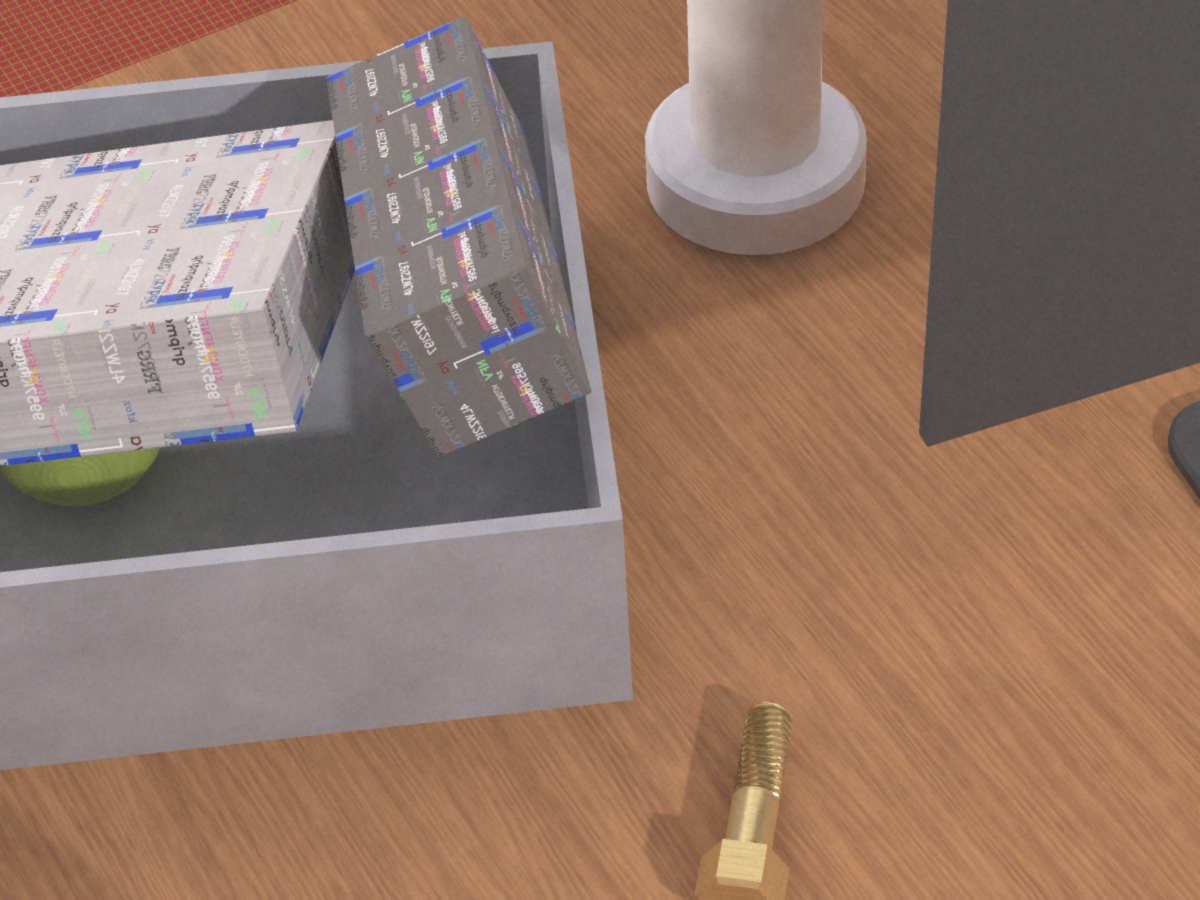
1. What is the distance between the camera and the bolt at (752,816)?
1.098m
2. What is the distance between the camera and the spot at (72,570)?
1.076m
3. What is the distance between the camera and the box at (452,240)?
1.094m
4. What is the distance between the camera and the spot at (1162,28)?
0.944m
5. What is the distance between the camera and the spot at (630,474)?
1.257m
